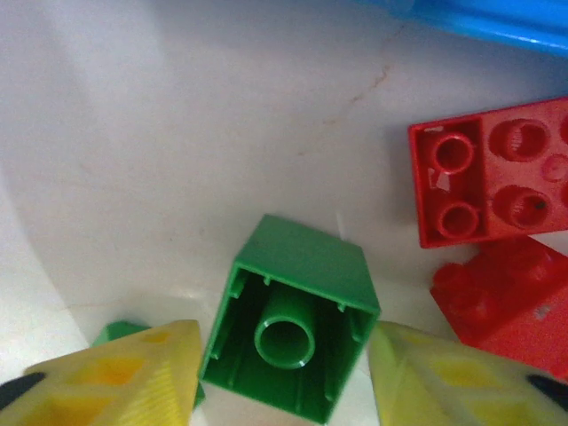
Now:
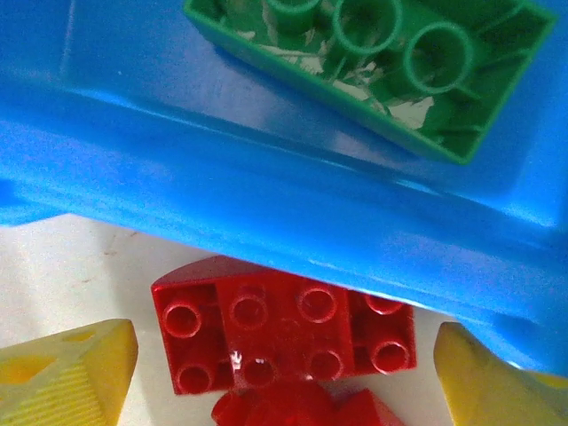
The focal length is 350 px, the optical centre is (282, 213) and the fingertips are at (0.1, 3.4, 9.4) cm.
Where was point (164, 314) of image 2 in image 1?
[434, 148]
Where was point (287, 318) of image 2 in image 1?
[561, 151]
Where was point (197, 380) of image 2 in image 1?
[459, 222]
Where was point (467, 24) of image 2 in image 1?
out of view
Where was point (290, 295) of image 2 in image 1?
[563, 126]
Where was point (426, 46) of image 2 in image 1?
out of view
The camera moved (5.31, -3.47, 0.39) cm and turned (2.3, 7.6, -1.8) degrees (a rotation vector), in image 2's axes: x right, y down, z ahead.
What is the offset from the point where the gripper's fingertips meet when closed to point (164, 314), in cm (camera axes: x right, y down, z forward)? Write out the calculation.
Same point in image 1: (434, 148)
Lens distortion: small
Corrected for the turn = (434, 148) rotated by (-2.3, -7.6, 1.8) degrees = (382, 169)
Parallax in x = 382 - 164 = 218 px
Pixels from centre = 382 - 282 = 100 px
Depth = (focal length * move right - pixels from centre * move ahead) / parallax = (350 * 5.31 - 100 * 0.39) / 218 = (1858.5 - 39) / 218 = 1819.5 / 218 = 8.3 cm
Right of the camera = (x - centre x) * depth / focal length = (164 - 282) * 8.3 / 350 = -2.8 cm
Down from the camera = (y - centre y) * depth / focal length = (314 - 213) * 8.3 / 350 = 2.4 cm
From the fingertips = (right, down, depth) - fingertips = (-2.8, 2.4, 8.3) - (0.1, 3.4, 9.4) = (-2.9, -1.0, -1.1) cm
Would the fingertips close on that exact spot? maybe
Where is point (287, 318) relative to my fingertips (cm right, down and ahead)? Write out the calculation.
Same point in image 1: (561, 151)
Lens distortion: small
Corrected for the turn = (561, 151) rotated by (-2.3, -7.6, 1.8) degrees = (492, 177)
Parallax in x = 492 - 287 = 205 px
Pixels from centre = 492 - 282 = 210 px
Depth = (focal length * move right - pixels from centre * move ahead) / parallax = (350 * 5.31 - 210 * 0.39) / 205 = (1858.5 - 81.9) / 205 = 1776.6 / 205 = 8.7 cm
Right of the camera = (x - centre x) * depth / focal length = (287 - 282) * 8.7 / 350 = 0.1 cm
Down from the camera = (y - centre y) * depth / focal length = (318 - 213) * 8.7 / 350 = 2.6 cm
From the fingertips = (right, down, depth) - fingertips = (0.1, 2.6, 8.7) - (0.1, 3.4, 9.4) = (0.0, -0.8, -0.7) cm
Would the fingertips close on that exact spot? yes
